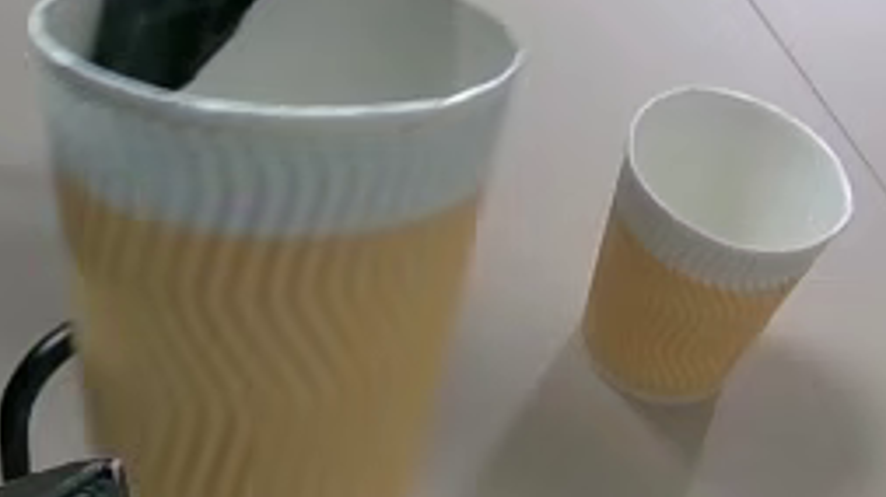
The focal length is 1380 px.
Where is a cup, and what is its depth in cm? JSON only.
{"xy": [761, 208], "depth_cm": 44.9}
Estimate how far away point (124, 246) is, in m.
0.19
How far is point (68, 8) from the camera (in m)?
0.20
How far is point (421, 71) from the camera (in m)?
0.22
